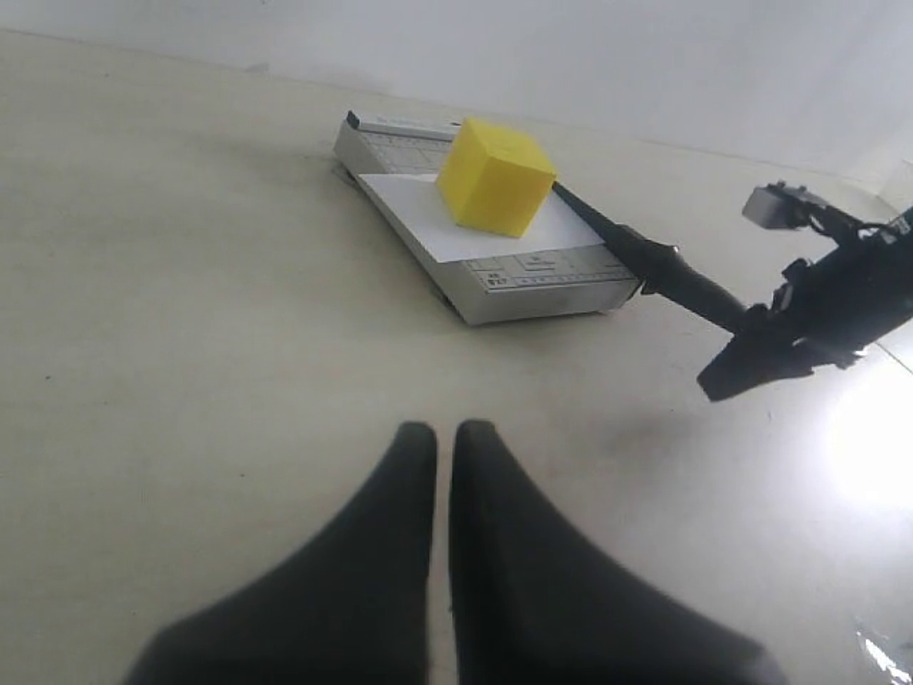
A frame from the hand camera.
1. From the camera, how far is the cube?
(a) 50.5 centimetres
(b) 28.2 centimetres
a
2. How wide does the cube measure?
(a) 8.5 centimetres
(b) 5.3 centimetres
a
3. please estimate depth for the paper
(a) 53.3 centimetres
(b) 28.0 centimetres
a
